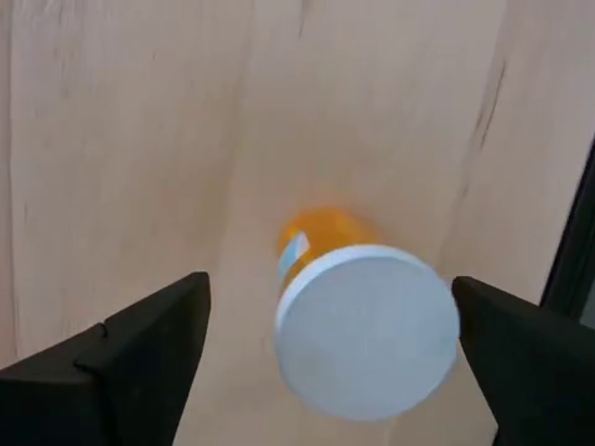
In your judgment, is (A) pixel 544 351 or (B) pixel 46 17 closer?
(A) pixel 544 351

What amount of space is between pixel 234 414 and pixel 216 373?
0.022 meters

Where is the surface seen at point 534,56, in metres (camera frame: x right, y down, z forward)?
(0.089, -0.062, 0.149)

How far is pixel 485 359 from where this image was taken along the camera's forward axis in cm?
8.9

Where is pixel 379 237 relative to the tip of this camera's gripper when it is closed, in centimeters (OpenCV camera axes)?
(2.2, -1.4, 5.1)

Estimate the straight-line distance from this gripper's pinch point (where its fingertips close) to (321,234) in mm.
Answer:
28

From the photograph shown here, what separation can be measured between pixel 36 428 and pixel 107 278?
0.116m

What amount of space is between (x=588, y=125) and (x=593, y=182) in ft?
0.077

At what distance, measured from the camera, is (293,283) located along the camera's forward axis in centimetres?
9.5

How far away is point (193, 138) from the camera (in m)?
0.144

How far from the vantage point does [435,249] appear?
16.4 cm

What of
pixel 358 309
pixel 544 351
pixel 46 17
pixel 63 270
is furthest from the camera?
pixel 63 270

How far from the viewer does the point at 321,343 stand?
97 millimetres

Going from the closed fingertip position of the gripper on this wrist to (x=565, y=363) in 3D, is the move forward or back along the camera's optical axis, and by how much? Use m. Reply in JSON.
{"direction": "back", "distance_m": 0.043}

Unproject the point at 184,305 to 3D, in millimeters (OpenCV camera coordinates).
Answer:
(-24, 18, 86)

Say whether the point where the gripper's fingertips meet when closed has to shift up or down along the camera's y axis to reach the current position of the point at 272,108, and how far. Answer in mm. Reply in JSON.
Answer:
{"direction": "up", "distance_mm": 61}

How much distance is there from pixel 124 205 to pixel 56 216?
0.081ft

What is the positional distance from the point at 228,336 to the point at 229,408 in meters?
0.035

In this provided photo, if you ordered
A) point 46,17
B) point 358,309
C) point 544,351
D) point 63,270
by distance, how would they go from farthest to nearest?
point 63,270, point 46,17, point 358,309, point 544,351

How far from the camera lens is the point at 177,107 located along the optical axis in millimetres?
140

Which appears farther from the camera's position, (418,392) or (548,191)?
(548,191)

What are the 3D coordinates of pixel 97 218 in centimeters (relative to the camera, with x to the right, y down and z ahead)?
(-7.3, -0.2, 14.7)

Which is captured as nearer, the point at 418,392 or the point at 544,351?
the point at 544,351

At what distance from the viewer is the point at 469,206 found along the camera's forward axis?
16.1 centimetres

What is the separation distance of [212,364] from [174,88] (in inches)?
4.31

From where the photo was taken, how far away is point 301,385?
9.8cm

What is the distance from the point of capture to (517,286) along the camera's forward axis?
0.568ft
